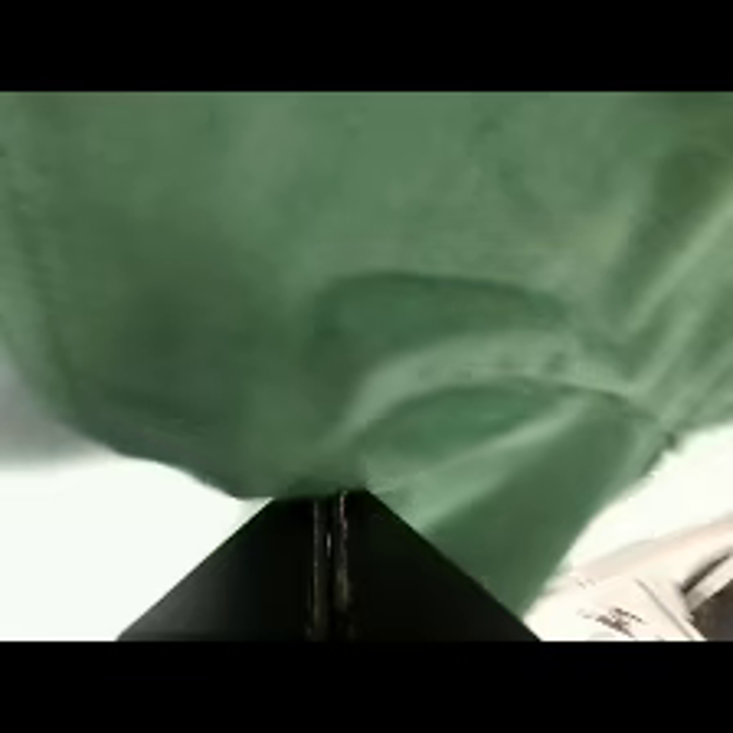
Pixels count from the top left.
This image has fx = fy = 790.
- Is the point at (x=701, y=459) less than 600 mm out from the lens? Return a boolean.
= true
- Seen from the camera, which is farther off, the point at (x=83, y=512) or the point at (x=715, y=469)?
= point at (x=715, y=469)
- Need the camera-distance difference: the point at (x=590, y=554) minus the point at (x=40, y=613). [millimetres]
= 221
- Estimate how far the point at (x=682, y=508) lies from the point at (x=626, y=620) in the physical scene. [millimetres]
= 74
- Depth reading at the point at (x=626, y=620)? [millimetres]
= 445
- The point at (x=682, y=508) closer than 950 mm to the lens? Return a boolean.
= true
